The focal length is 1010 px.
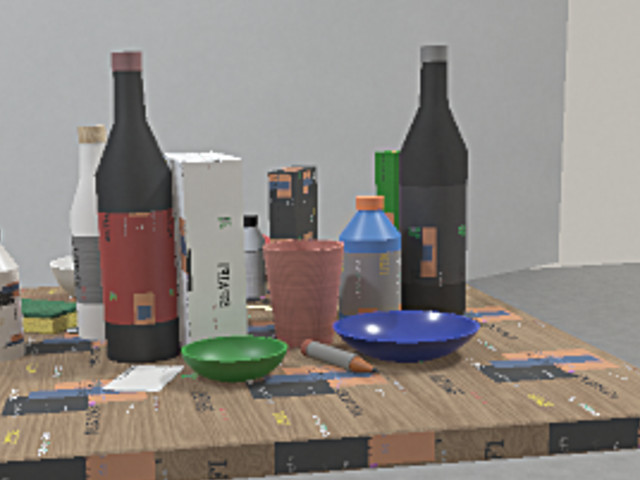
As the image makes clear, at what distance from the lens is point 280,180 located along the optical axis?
124.7cm

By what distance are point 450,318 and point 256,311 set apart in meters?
0.275

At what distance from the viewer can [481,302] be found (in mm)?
1257

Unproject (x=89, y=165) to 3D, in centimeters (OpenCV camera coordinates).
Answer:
(-24.9, -8.0, 107.7)

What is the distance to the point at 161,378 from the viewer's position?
3.033ft

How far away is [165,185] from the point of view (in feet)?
3.220

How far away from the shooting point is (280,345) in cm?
94.6

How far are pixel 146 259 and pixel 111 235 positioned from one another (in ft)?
0.138

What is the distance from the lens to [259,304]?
4.165ft

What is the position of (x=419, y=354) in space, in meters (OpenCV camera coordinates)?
(0.091, 0.107, 0.947)

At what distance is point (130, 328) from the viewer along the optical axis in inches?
38.51

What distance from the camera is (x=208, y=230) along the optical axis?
3.154 ft

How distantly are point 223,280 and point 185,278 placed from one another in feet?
0.126

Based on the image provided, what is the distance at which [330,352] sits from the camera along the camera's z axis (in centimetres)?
96.0

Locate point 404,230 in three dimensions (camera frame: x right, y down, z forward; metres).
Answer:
(0.094, -0.010, 1.167)
